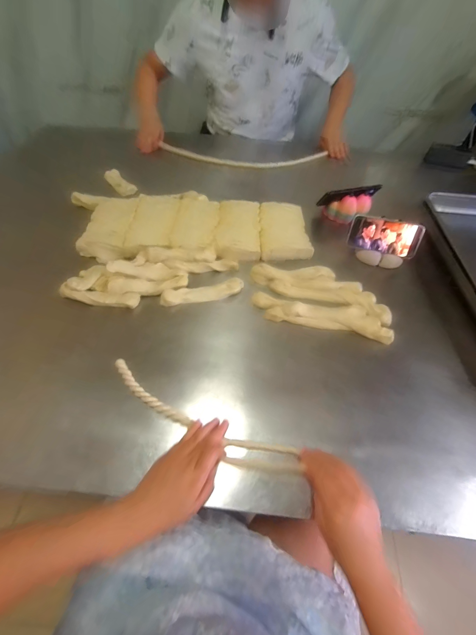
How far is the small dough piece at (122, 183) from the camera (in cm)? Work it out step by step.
Opposite edges: (105, 171), (133, 196)
Actual span ~ 10.3 cm
Apparent span = sqrt((133 - 105)**2 + (196 - 171)**2) = 38 px
Focal length ~ 270 px
Distance = focal length * actual span / apparent span = 270 * 10.3 / 38 = 73.2 cm
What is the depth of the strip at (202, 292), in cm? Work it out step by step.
Opposite edges: (160, 301), (243, 286)
Actual span ~ 17.4 cm
Apparent span = sqrt((243 - 160)**2 + (301 - 286)**2) = 84 px
Distance = focal length * actual span / apparent span = 270 * 17.4 / 84 = 55.9 cm
